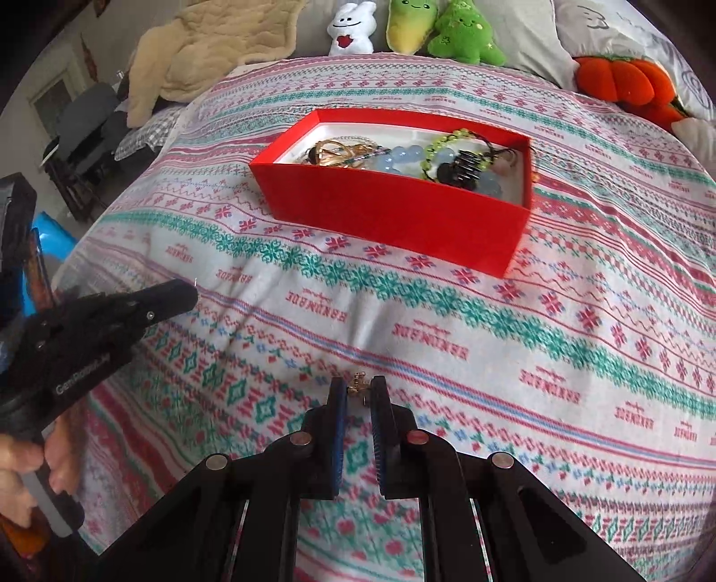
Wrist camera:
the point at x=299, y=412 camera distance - 13.2 centimeters
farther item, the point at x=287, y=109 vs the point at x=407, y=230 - The point at x=287, y=109
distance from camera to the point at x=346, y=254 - 17.5 centimeters
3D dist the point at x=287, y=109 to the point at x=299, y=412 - 35.8 centimeters
